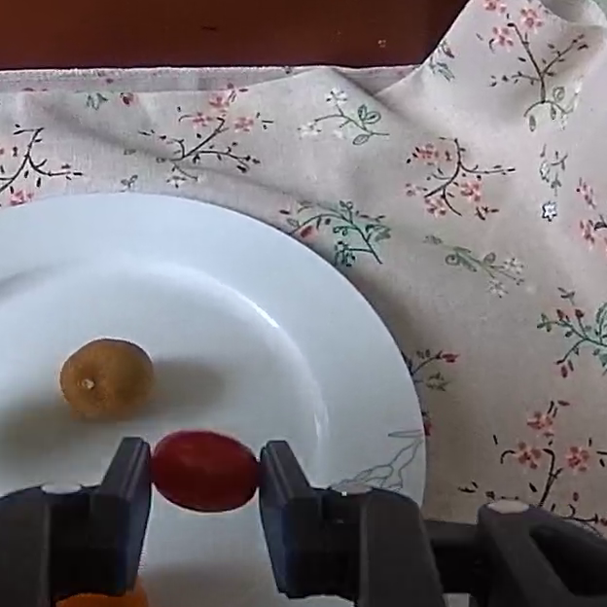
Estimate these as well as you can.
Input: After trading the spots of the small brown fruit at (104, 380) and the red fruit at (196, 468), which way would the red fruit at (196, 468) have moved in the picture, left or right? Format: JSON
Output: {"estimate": "left"}
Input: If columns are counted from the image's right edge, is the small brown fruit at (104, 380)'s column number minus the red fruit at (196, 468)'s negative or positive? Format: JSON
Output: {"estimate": "positive"}
